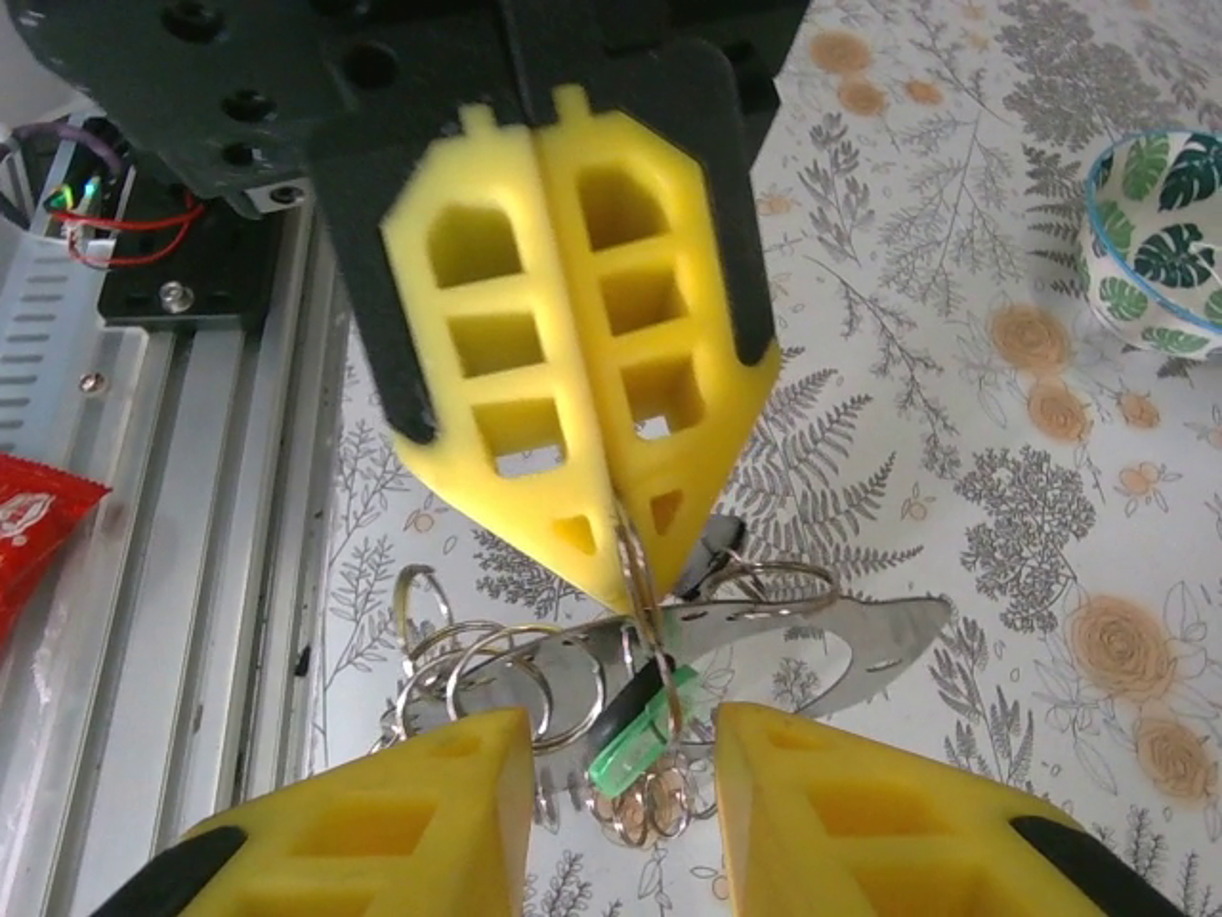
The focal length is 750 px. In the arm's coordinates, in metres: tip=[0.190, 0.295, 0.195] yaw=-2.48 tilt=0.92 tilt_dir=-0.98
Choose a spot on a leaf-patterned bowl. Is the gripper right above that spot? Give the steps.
Leaf-patterned bowl: at (1152, 230)
Spot straight below the gripper: (577, 808)
Gap right in the picture ≈ 0.287 m
Gap up in the picture ≈ 0.257 m
Picture right, in the arm's axes = (cos(yaw), sin(yaw)) = (cos(-2.48), sin(-2.48)) = (-0.789, -0.614)
Picture up, in the arm's axes = (-sin(yaw), cos(yaw)) = (0.614, -0.789)
Move = gap right × picture right + gap up × picture up = 0.287 × (-0.789, -0.614) + 0.257 × (0.614, -0.789) = (-0.069, -0.379) m
Goal = tip + move = (0.190, 0.295) + (-0.069, -0.379) = (0.121, -0.084) m
Length of the move = √((-0.069)² + (-0.379)²) = 0.385 m
Lined up (within 0.02 m)? 0.385 ≥ 0.02, so no
